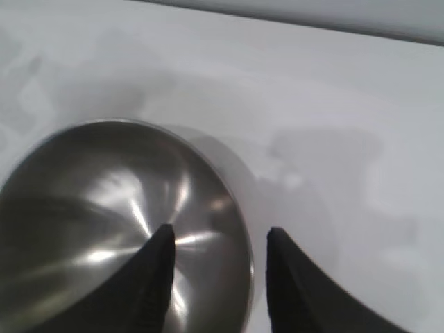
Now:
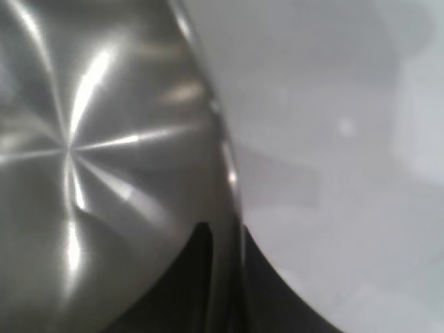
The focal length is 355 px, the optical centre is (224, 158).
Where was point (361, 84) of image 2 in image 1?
[331, 212]
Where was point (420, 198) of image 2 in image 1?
[367, 284]
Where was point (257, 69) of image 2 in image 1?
[270, 197]
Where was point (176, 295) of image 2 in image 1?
on the gripper
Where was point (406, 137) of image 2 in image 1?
[357, 246]
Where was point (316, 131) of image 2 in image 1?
[304, 237]
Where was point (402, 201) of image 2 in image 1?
[356, 286]
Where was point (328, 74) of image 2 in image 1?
[312, 204]
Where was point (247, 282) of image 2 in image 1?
on the gripper
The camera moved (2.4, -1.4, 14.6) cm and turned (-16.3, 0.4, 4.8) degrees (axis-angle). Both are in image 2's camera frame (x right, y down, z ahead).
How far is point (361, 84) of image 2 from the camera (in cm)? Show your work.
Match in image 1: (331, 212)
Lens distortion: small
With the camera's turn undone = (331, 212) rotated by (16.3, -0.4, -4.8) degrees = (328, 101)
Parallax in x = 328 − 361 = -33 px
Pixels from centre = 328 − 224 = 104 px
Depth = (focal length × move right − pixels from centre × move ahead) / parallax = (355 × 2.4 − 104 × 14.6) / (-33) = (852 − 1518.4) / (-33) = -666.4 / (-33) = 20.2 cm
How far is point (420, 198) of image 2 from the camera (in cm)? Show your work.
Match in image 1: (367, 284)
Lens distortion: small
With the camera's turn undone = (367, 284) rotated by (16.3, -0.4, -4.8) degrees = (362, 167)
Parallax in x = 362 − 420 = -58 px
Pixels from centre = 362 − 224 = 138 px
Depth = (focal length × move right − pixels from centre × move ahead) / parallax = (355 × 2.4 − 138 × 14.6) / (-58) = (852 − 2014.8) / (-58) = -1162.8 / (-58) = 20.0 cm
